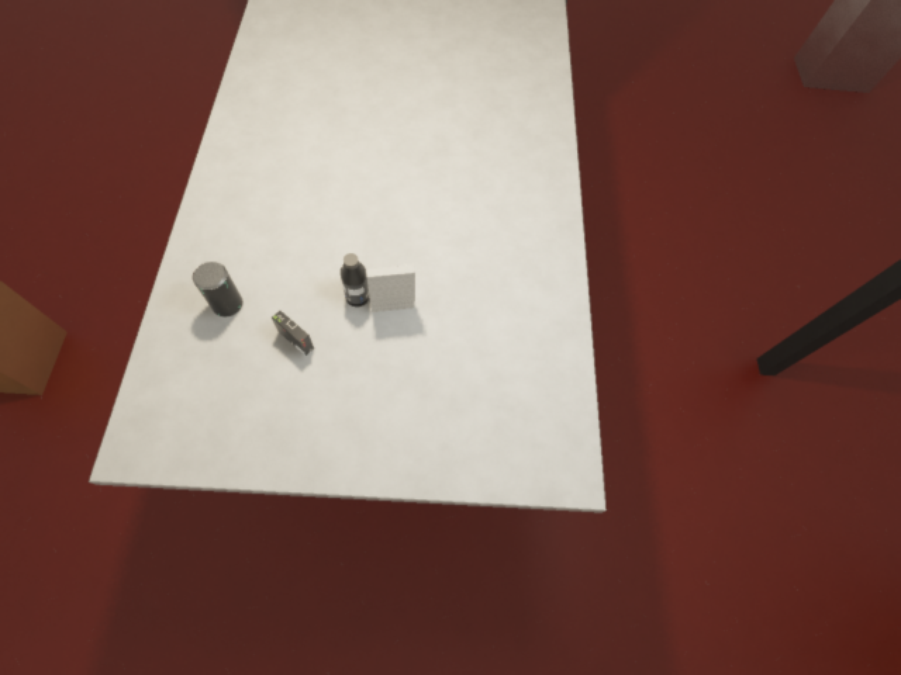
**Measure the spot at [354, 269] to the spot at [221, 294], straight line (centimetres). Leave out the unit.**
27.0

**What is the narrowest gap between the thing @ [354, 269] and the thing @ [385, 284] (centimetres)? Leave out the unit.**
1.1

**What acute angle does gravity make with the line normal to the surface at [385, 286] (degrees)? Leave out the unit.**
90

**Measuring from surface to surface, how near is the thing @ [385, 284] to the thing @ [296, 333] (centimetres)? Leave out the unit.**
14.6

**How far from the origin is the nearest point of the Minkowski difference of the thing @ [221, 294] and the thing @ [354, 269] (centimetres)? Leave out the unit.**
21.8

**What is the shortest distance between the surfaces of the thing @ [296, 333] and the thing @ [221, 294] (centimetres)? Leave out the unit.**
9.8

